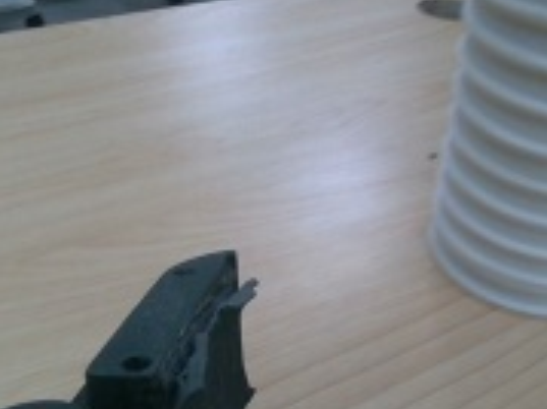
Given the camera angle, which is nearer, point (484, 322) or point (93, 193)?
point (484, 322)

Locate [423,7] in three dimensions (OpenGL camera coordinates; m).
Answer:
(0.115, 0.149, -0.508)

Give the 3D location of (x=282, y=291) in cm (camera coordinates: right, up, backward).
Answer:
(0.4, -3.4, -25.6)

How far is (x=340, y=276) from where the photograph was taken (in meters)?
0.263

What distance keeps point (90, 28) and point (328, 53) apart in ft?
0.522

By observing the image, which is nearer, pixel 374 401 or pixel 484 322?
pixel 374 401

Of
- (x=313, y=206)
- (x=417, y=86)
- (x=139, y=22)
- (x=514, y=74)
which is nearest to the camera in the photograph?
(x=514, y=74)

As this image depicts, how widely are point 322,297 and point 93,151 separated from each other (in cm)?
15.0

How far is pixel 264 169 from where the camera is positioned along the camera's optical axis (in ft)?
1.070

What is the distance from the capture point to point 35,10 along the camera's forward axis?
1912mm

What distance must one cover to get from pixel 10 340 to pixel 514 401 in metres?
0.175

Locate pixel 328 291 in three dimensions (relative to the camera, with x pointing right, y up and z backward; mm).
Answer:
(22, -34, -255)

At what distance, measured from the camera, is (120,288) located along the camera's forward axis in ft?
0.852

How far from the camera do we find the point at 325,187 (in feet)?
1.026

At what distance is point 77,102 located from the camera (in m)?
0.382

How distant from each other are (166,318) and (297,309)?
16.9cm

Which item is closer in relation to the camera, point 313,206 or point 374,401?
point 374,401

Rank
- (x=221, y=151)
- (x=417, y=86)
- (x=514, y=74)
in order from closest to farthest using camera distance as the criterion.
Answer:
1. (x=514, y=74)
2. (x=221, y=151)
3. (x=417, y=86)

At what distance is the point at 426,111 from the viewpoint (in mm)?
374

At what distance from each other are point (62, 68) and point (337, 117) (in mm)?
169

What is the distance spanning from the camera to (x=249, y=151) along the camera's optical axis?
340mm

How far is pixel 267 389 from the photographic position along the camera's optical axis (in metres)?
0.218

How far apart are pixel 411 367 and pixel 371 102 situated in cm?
19.6
